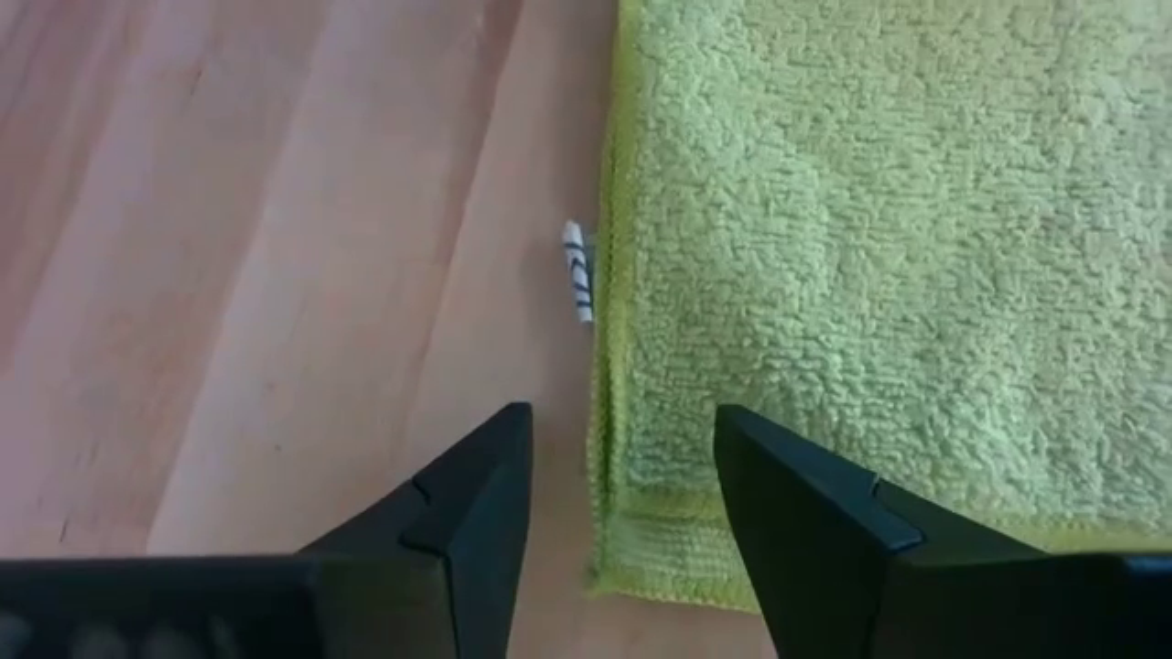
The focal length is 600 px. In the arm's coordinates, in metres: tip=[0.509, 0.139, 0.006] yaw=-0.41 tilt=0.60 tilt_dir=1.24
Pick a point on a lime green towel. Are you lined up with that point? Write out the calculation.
Lime green towel: pixel (885, 240)
Spot straight below the gripper: (639, 430)
Error right in the picture ~ 0.053 m
Error up in the picture ~ 0.039 m
Picture right, in the arm's axes = (cos(yaw), sin(yaw)) = (cos(-0.41), sin(-0.41)) = (0.917, -0.399)
Picture up, in the arm's axes = (-sin(yaw), cos(yaw)) = (0.399, 0.917)
Move = error right * picture right + error up * picture up = 0.053 * (0.917, -0.399) + 0.039 * (0.399, 0.917) = (0.064, 0.015) m
Target = tip + move = (0.509, 0.139) + (0.064, 0.015) = (0.573, 0.154) m
Distance to move = sqrt(0.064**2 + 0.015**2) = 0.066 m
Lined up (within 0.02 m)? 0.066 >= 0.02, so no
